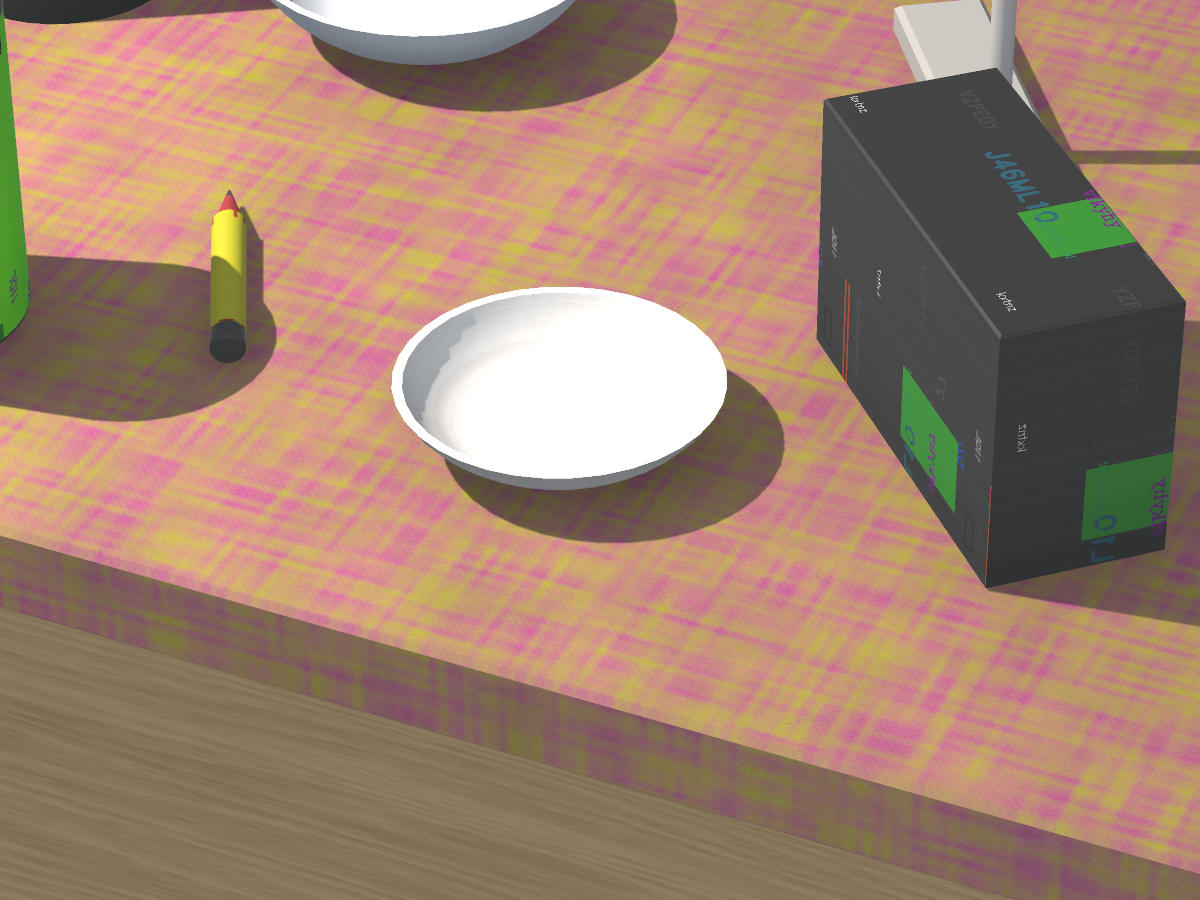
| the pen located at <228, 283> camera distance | 1.34 m. |
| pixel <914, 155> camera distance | 1.26 m. |
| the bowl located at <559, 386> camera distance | 1.31 m. |
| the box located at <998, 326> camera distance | 1.19 m. |
